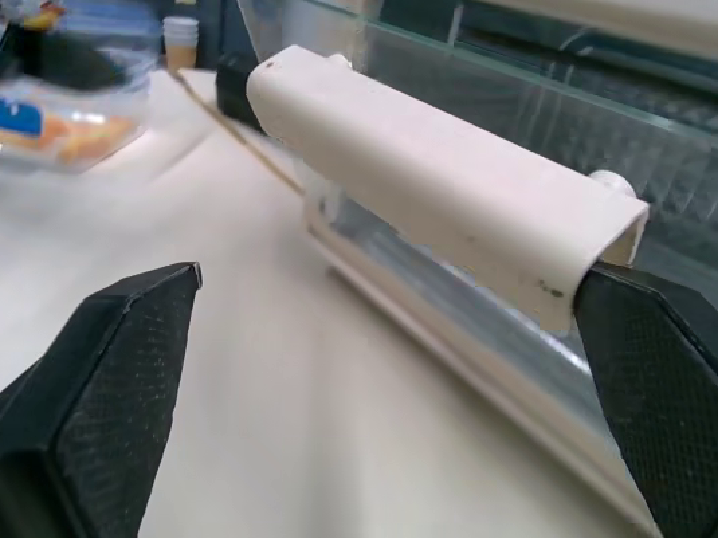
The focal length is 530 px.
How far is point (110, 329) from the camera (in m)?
0.07
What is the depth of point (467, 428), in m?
0.23
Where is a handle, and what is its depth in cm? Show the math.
Position in the image: (442, 184)
Edge pixels: (407, 239), (464, 121)
Apparent size = √((464 - 407)² + (239 - 121)²) = 131 px
Physical size ≈ 3.0 cm
Distance from the camera = focal length × physical size / apparent size = 530 × 3.0 / 131 = 12.1 cm
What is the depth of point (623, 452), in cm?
7.8
